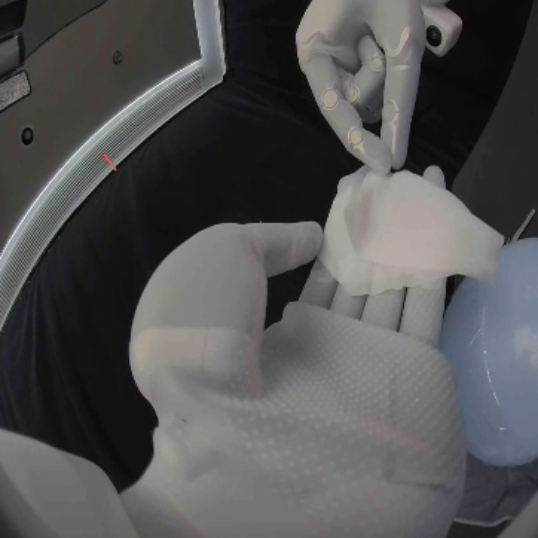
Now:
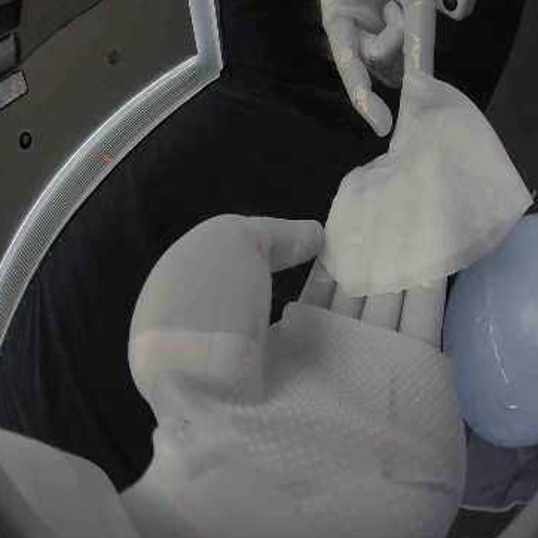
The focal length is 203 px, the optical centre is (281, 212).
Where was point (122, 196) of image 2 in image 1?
[123, 197]
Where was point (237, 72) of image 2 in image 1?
[240, 77]
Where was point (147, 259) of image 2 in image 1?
[146, 261]
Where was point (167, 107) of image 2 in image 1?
[169, 110]
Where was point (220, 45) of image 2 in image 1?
[224, 50]
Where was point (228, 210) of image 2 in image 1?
[226, 217]
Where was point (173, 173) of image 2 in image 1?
[174, 176]
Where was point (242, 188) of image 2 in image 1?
[243, 194]
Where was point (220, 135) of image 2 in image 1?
[222, 141]
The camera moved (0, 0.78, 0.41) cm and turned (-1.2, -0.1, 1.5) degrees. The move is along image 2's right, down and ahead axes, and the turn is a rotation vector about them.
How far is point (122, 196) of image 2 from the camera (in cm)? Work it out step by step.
In image 1: (123, 197)
Lens distortion: too large to triangulate
Estimated depth ≈ 88.3 cm
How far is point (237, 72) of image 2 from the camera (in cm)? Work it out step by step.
In image 1: (240, 77)
Lens distortion: too large to triangulate
Estimated depth ≈ 126.7 cm
